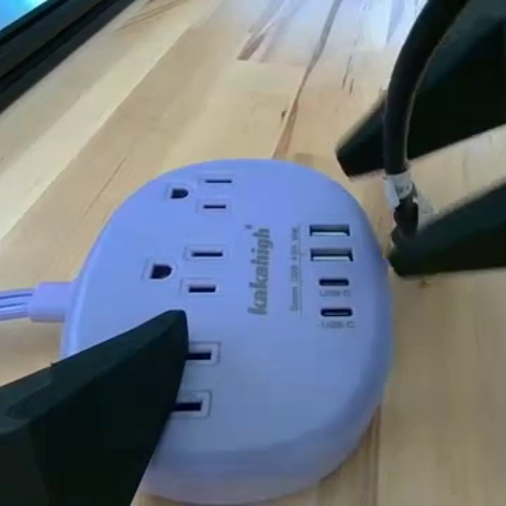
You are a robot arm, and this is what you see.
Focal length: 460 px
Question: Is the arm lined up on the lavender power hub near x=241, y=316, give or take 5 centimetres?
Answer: yes

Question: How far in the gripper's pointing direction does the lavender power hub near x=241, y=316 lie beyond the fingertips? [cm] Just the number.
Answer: 0.7

